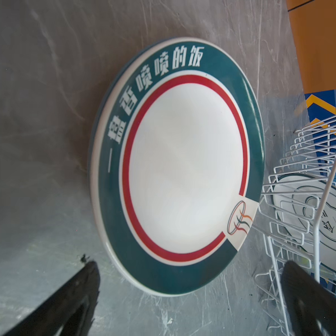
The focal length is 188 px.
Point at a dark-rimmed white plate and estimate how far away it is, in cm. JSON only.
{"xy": [182, 166], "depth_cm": 17.8}
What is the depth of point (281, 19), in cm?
34.3
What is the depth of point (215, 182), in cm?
21.4
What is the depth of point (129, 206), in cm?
13.3
